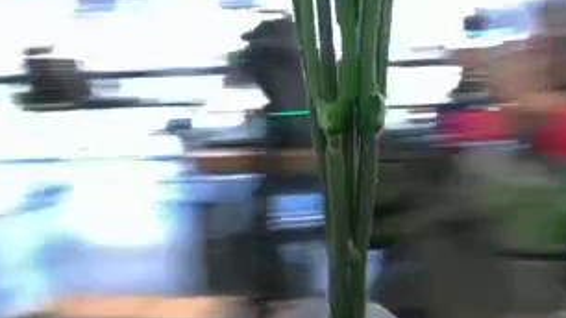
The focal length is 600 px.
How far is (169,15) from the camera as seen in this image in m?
4.060

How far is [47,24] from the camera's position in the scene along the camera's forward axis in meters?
4.122

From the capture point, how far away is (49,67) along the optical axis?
162.45 inches

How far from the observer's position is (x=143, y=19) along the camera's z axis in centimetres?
407.4

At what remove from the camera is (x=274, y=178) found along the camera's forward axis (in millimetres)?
643

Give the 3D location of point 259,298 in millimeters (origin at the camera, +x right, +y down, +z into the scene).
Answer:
(-27, 164, 691)

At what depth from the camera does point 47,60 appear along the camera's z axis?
13.526 feet

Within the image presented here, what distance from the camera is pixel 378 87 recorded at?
9.5 cm

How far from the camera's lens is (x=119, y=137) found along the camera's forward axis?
4155 millimetres

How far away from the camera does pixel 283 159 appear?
2.079 feet
